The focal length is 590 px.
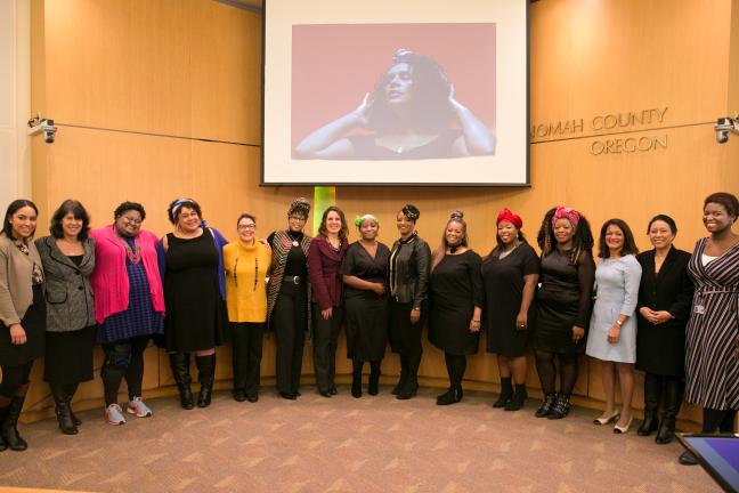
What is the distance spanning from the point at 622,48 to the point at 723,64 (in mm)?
816

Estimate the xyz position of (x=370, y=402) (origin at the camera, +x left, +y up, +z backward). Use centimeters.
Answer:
(0, -127, -484)

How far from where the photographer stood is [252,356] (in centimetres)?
486

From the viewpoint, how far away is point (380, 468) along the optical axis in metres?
3.36

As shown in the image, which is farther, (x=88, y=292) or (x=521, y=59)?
(x=521, y=59)

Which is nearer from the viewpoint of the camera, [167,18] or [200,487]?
[200,487]

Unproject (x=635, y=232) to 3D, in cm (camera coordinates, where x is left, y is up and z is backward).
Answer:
(-211, 11, -468)

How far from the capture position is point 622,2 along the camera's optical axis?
486cm

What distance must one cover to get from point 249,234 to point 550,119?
2823 millimetres

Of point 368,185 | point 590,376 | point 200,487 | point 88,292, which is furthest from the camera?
point 368,185

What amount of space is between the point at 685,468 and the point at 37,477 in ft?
11.8

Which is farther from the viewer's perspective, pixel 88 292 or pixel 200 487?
pixel 88 292

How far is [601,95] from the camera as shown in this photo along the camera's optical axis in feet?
16.3

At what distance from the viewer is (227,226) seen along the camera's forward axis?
554 cm

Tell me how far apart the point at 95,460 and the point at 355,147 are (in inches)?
132

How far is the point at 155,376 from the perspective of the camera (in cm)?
491

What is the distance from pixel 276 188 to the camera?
5.75 meters

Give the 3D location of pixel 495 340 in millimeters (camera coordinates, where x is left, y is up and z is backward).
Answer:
(-985, -735, -4625)

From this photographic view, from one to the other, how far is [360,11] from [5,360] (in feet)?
13.4

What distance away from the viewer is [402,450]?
3660mm

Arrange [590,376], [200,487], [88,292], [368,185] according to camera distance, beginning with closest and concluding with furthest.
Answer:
[200,487]
[88,292]
[590,376]
[368,185]

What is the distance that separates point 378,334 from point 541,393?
145cm

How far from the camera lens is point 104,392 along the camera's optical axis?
443 centimetres
